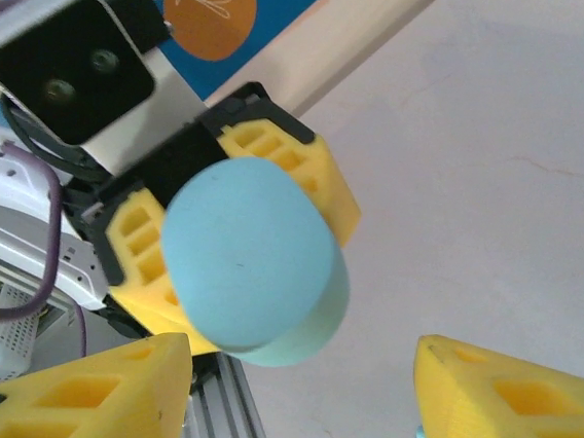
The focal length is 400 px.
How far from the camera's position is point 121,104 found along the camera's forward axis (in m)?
0.144

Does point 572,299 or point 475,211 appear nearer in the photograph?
point 572,299

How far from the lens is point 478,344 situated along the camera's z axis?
363mm

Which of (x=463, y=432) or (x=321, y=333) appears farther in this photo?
(x=321, y=333)

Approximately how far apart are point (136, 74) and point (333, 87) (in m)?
0.736

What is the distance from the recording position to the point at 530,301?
0.358 metres

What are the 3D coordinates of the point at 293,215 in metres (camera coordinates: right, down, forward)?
(0.000, -0.001, 0.097)

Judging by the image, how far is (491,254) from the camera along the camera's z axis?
403 millimetres

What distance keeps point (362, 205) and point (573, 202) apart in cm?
23.9

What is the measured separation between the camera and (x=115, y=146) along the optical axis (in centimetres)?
16.5

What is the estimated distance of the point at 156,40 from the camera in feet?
0.491

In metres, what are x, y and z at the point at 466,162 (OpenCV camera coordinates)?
(0.213, -0.069, 0.487)

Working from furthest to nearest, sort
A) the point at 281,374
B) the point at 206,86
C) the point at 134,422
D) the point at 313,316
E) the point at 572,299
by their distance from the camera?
1. the point at 206,86
2. the point at 281,374
3. the point at 572,299
4. the point at 313,316
5. the point at 134,422

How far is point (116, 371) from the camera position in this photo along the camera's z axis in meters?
0.072

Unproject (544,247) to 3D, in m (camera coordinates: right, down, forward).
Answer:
(0.240, 0.027, 0.378)

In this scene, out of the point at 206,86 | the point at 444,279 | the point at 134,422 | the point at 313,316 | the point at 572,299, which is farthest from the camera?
the point at 206,86

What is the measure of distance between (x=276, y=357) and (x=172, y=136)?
10.8cm

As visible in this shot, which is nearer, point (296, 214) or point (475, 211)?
point (296, 214)

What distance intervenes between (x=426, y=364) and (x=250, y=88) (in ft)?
0.451

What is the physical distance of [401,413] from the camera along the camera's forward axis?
0.367 m

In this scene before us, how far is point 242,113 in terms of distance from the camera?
6.17 inches

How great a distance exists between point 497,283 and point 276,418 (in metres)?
0.268

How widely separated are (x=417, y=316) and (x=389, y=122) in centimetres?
32.0
